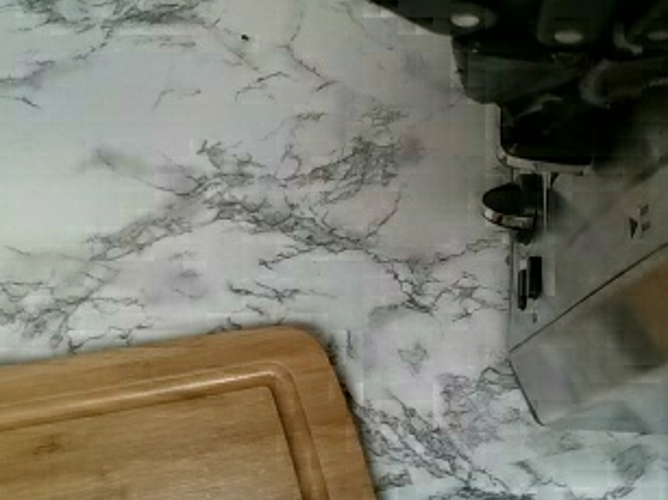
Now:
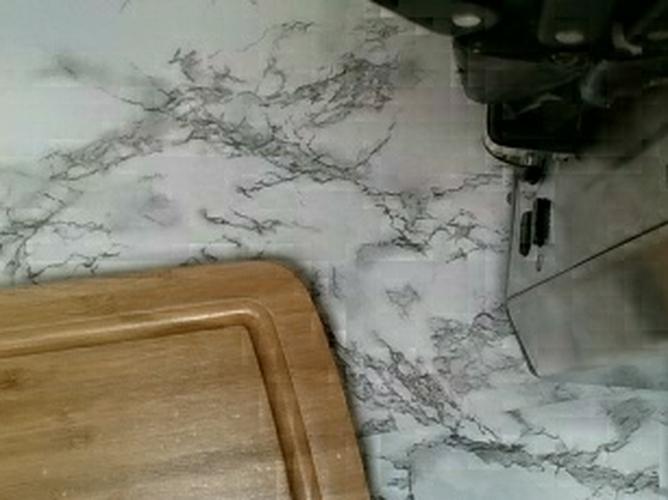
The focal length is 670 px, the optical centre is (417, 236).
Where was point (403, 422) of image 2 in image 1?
[418, 476]
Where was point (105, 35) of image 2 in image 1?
[140, 131]
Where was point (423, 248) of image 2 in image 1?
[430, 309]
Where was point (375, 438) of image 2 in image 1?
[391, 492]
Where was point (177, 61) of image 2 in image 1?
[204, 151]
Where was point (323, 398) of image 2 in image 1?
[342, 452]
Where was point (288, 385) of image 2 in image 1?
[308, 441]
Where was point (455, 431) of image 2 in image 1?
[467, 483]
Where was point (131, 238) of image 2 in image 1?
[163, 310]
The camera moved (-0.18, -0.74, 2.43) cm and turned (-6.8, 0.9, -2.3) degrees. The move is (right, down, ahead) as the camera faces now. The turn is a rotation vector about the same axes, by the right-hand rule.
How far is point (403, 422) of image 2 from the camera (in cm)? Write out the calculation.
In image 1: (418, 476)
Lens distortion: small
With the camera's turn undone = (418, 476) rotated by (6.8, -0.9, 2.3) degrees = (400, 389)
Disparity in y = 389 - 422 = -33 px
Pixels from centre = 389 - 236 = 153 px
Depth = (focal length * move down - pixels from centre * move ahead) / disparity = (670 * (-0.74) - 153 * 2.43) / (-33) = (-495.8 - 371.79) / (-33) = -867.59 / (-33) = 26.3 cm
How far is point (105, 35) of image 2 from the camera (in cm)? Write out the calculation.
In image 1: (140, 131)
Lens distortion: small
With the camera's turn undone = (140, 131) rotated by (6.8, -0.9, 2.3) degrees = (126, 35)
Disparity in x = 126 - 105 = 21 px
Pixels from centre = 126 - 417 = -291 px
Depth = (focal length * move right - pixels from centre * move ahead) / disparity = (670 * (-0.18) - (-291) * 2.43) / 21 = (-120.6 - (-707.13)) / 21 = 586.53 / 21 = 27.9 cm
